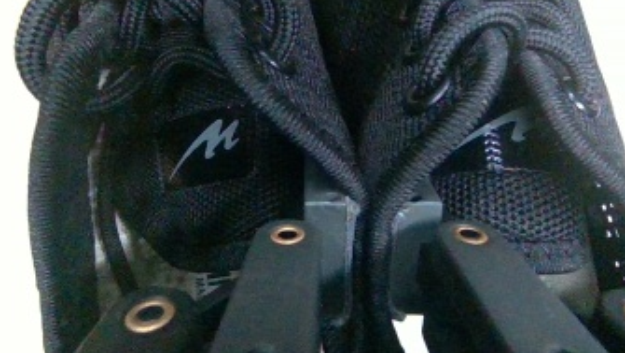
Depth estimate for the surface at 375,324, please. Give it in cm. Round it. Number only.
8
Camera distance of the surface at 150,314, in cm? Round it. Number only.
6
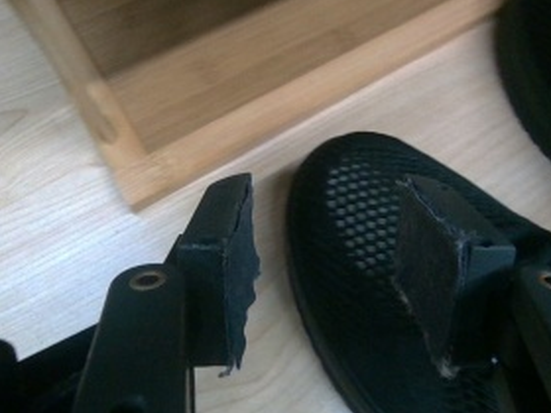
Depth estimate for the surface at 252,56, please. Give it in cm. Round it. Number only.
24
Camera distance of the surface at 162,58, in cm? Round it. Number only.
24
